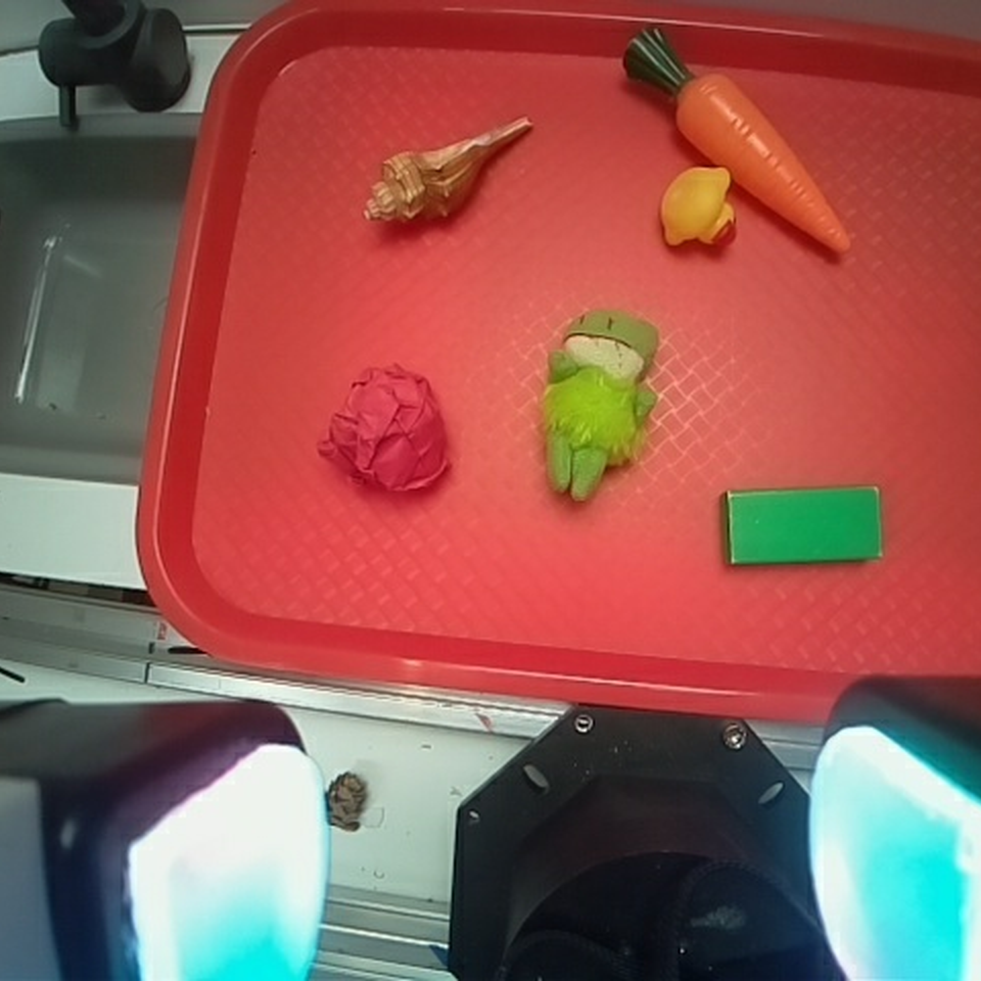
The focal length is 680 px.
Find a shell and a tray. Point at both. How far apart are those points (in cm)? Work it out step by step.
Shell: at (438, 178), depth ≈ 29.2 cm
Tray: at (947, 593), depth ≈ 28.6 cm
Offset across the image ≈ 28.7 cm
Depth offset = 29.2 - 28.6 = 0.6 cm
Distance = √(offset across the image² + depth offset²) = √(28.7² + 0.6²) = 28.7 cm
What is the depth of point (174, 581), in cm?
28.1
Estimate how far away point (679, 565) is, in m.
0.290
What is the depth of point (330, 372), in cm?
30.0
